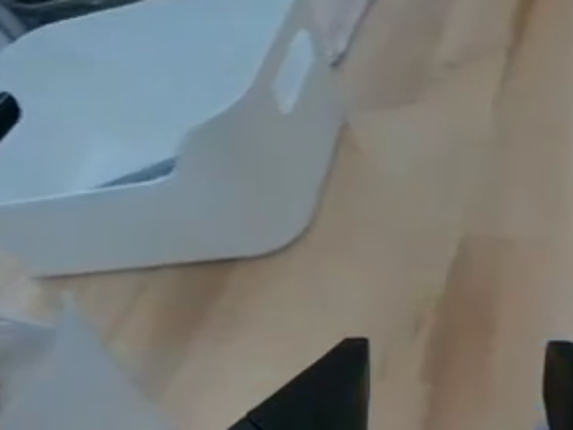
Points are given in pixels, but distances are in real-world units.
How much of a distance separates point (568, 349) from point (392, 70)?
0.325 meters

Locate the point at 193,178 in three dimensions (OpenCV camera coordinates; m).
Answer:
(-0.038, -0.015, 0.292)

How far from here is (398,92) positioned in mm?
376

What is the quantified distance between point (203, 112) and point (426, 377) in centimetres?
26.0

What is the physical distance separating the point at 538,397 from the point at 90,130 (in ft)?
1.141

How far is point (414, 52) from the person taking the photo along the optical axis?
40.4 cm

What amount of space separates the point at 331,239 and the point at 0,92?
0.227 m

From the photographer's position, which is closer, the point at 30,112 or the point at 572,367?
the point at 572,367

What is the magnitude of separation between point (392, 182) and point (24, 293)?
20.8 cm

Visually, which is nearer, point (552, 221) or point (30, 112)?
point (552, 221)

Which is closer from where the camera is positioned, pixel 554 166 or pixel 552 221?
pixel 552 221

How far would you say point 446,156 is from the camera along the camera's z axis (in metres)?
0.317

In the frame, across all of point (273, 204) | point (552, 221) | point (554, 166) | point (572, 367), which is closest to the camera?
point (572, 367)

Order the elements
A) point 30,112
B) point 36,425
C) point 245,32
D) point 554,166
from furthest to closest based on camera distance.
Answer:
point 30,112
point 245,32
point 554,166
point 36,425

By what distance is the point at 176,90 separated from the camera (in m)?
0.427

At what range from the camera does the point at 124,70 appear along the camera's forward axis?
428mm

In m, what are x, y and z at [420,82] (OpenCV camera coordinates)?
(0.079, -0.077, 0.376)

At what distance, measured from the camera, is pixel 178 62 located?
1.353ft

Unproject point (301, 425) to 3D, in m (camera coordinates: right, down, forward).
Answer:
(0.002, 0.024, 0.073)

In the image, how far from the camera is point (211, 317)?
0.300 meters

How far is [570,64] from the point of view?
330 millimetres

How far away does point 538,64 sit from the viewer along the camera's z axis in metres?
0.342
